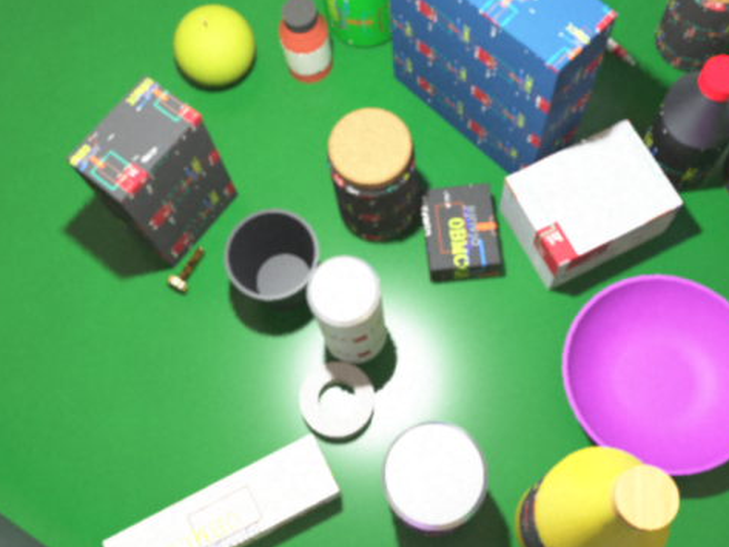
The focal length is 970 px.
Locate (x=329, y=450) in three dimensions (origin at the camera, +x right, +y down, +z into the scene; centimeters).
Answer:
(-2.9, 14.3, 79.8)

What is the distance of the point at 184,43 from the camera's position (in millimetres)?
848

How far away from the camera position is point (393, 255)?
84.3cm

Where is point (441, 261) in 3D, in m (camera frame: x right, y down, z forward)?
(0.064, -0.011, 0.805)

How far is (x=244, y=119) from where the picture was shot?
0.890 m

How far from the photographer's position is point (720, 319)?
781mm

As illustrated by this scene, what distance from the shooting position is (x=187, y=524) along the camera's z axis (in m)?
0.750

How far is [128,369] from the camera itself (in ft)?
2.713

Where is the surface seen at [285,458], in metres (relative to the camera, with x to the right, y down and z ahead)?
(-0.061, 0.143, 0.761)

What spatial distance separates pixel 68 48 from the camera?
3.030ft

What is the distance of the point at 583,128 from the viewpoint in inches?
34.18

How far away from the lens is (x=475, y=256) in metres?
0.804
